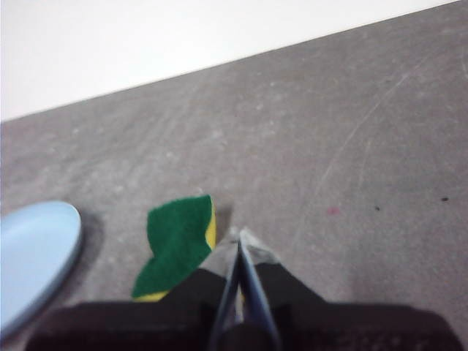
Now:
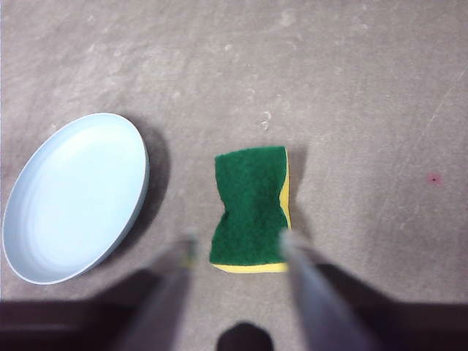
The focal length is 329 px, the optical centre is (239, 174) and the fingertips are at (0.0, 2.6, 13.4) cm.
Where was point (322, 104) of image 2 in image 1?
[244, 178]
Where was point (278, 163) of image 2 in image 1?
[205, 207]
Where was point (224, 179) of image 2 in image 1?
[154, 227]
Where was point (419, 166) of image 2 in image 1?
[320, 205]
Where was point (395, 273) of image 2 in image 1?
[313, 284]
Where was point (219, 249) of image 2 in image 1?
[143, 281]
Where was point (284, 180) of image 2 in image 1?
[210, 221]
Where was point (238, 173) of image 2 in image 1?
[168, 218]
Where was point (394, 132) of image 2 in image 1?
[299, 187]
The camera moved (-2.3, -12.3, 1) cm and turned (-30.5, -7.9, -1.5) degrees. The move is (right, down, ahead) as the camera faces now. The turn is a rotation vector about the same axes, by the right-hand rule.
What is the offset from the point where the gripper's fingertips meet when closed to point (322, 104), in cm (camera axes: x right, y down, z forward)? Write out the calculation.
Match in image 1: (244, 178)
Lens distortion: small
With the camera's turn undone = (244, 178) rotated by (30.5, 7.9, 1.5) degrees = (298, -15)
Shift in y = -15 - 104 = -119 px
Pixels from centre = -15 - 174 = -189 px
Depth = (focal length * move down - pixels from centre * move ahead) / shift = (329 * (-12.3) - (-189) * 1) / (-119) = (-4046.7 - (-189)) / (-119) = -3857.7 / (-119) = 32.4 cm
Right of the camera = (x - centre x) * depth / focal length = (322 - 239) * 32.4 / 329 = 8.2 cm
Down from the camera = (y - centre y) * depth / focal length = (104 - 174) * 32.4 / 329 = -6.9 cm
From the fingertips = (right, down, depth) - fingertips = (8.2, -6.9, 32.4) - (0.0, 2.6, 13.4) = (8.2, -9.5, 19.0) cm
Between the fingers? no
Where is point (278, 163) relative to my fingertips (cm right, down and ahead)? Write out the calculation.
Match in image 1: (205, 207)
Lens distortion: small
With the camera's turn undone = (205, 207) rotated by (30.5, 7.9, 1.5) degrees = (252, 22)
Shift in y = 22 - 163 = -141 px
Pixels from centre = 22 - 174 = -152 px
Depth = (focal length * move down - pixels from centre * move ahead) / shift = (329 * (-12.3) - (-152) * 1) / (-141) = (-4046.7 - (-152)) / (-141) = -3894.7 / (-141) = 27.6 cm
Right of the camera = (x - centre x) * depth / focal length = (278 - 239) * 27.6 / 329 = 3.3 cm
Down from the camera = (y - centre y) * depth / focal length = (163 - 174) * 27.6 / 329 = -0.9 cm
From the fingertips = (right, down, depth) - fingertips = (3.3, -0.9, 27.6) - (0.0, 2.6, 13.4) = (3.3, -3.5, 14.2) cm
Between the fingers? no
